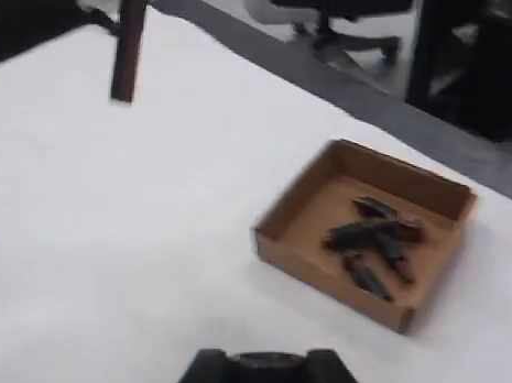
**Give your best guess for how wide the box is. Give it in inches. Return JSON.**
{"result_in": 6.4}

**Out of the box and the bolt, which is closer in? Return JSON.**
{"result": "bolt"}

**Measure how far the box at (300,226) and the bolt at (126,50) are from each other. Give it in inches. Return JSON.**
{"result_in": 12.1}

